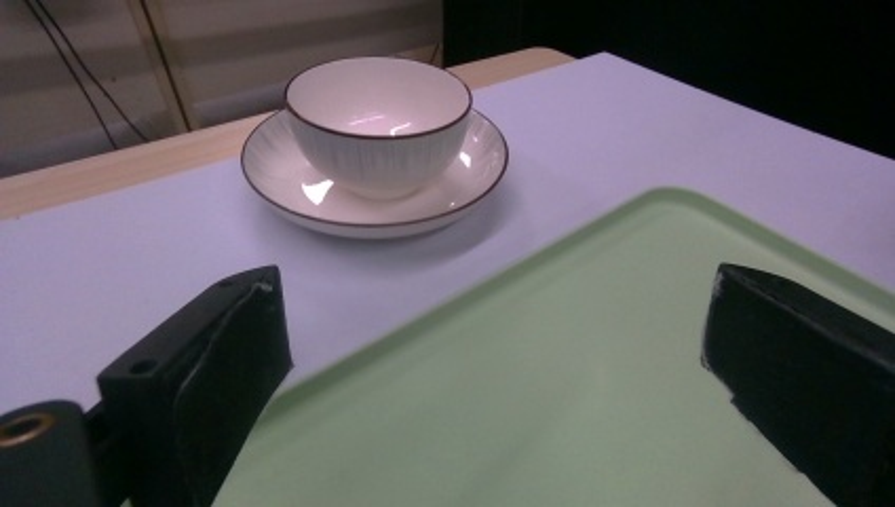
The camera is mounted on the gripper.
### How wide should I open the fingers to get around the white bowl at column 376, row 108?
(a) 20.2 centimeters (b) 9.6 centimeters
(b)

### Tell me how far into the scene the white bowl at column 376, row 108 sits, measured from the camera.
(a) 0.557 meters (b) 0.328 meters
(b)

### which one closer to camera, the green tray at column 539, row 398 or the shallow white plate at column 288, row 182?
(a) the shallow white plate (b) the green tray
(b)

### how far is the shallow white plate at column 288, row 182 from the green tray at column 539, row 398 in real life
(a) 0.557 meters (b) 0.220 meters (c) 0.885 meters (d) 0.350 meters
(b)

